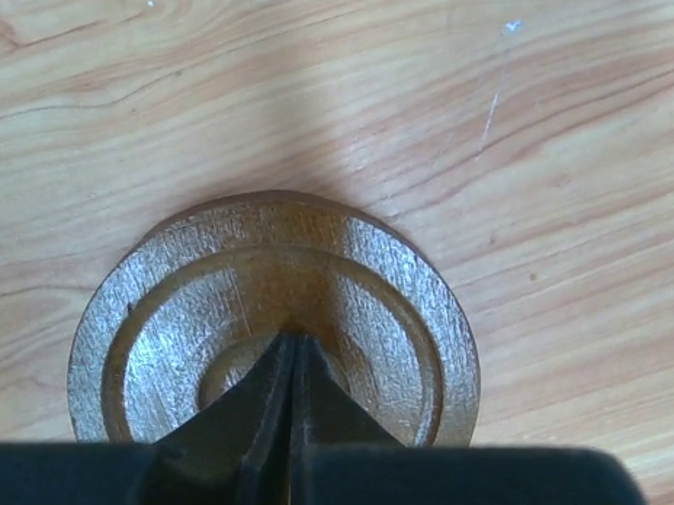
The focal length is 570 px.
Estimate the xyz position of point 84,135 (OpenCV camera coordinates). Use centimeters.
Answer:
(-6.1, -2.8, 13.6)

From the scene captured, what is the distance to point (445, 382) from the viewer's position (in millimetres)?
151

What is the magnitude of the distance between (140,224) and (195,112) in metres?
0.03

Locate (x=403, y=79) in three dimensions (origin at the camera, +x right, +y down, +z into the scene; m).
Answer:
(0.016, -0.042, 0.138)

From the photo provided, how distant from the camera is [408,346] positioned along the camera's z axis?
14.8cm

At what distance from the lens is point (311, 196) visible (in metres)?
0.14

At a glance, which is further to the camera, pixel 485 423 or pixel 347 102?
pixel 485 423

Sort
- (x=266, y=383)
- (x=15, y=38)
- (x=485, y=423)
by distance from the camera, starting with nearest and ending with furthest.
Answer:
1. (x=266, y=383)
2. (x=15, y=38)
3. (x=485, y=423)

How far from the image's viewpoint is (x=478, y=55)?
138mm

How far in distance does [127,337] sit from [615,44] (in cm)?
14.2

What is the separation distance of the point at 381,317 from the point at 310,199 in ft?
0.12

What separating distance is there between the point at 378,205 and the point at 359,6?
4.7cm

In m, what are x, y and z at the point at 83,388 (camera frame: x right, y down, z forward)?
(-0.068, 0.036, 0.147)

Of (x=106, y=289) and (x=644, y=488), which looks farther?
(x=644, y=488)

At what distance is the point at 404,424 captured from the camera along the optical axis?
0.504 ft

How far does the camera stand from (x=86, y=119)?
135 millimetres

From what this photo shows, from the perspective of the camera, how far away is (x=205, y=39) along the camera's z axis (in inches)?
5.21

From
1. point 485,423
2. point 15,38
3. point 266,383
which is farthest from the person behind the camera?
point 485,423

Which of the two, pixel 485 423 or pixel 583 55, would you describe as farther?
pixel 485 423

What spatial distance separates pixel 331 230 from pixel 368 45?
4.4 centimetres

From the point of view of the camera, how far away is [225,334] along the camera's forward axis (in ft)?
0.47

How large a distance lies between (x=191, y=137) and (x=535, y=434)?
0.426 ft

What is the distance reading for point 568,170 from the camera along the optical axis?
0.483 feet
